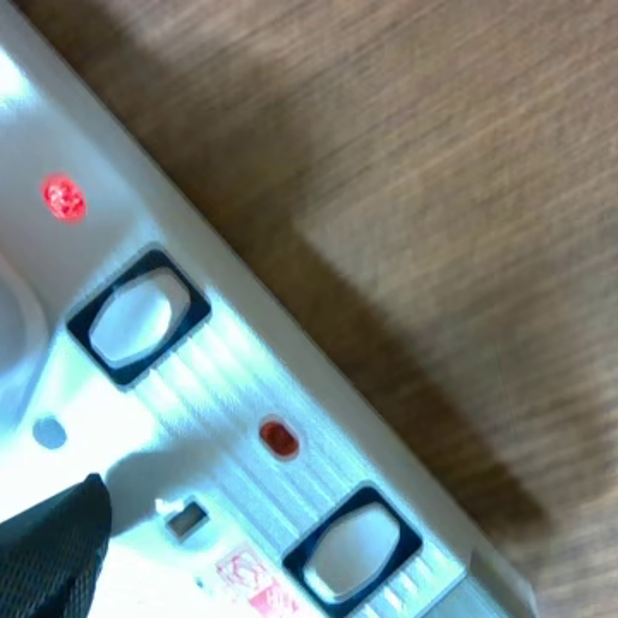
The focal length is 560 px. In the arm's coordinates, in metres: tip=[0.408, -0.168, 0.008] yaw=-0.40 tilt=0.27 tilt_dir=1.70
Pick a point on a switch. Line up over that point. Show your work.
Switch: at (356, 548)
Where the gripper would land: (378, 510)
Error right in the image ≈ -0.004 m
Error up in the image ≈ -0.007 m
Image right, in the arm's axes = (cos(yaw), sin(yaw)) = (cos(-0.40), sin(-0.40)) = (0.921, -0.389)
Image up, in the arm's axes = (-sin(yaw), cos(yaw)) = (0.389, 0.921)
Move = error right * image right + error up * image up = -0.004 * (0.921, -0.389) + (-0.007) * (0.389, 0.921) = (-0.006, -0.005) m
Target = tip + move = (0.408, -0.168) + (-0.006, -0.005) = (0.402, -0.173) m
Distance to move = sqrt((-0.006)^2 + (-0.005)^2) = 0.008 m
Lined up to begin with (within 0.02 m)? 0.008 < 0.02, so yes
